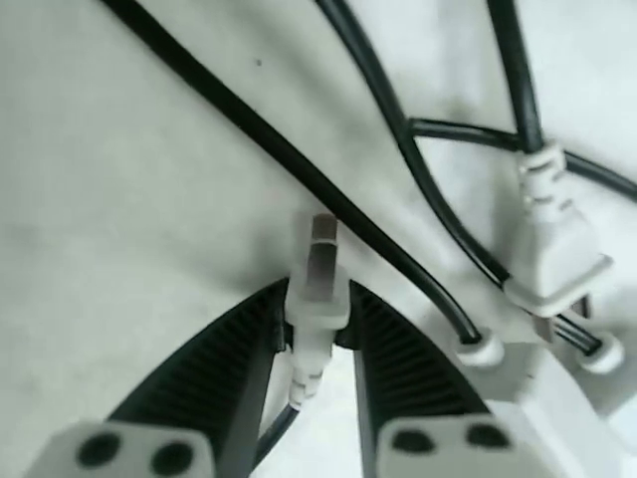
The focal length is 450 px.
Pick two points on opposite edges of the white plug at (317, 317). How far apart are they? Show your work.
Physical size ≈ 4.9 cm
Endpoints: (317, 216), (317, 389)
Apparent size = 389 - 216 = 173 px
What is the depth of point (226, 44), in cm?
11.6
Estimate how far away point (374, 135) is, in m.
0.125
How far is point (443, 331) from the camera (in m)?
0.151
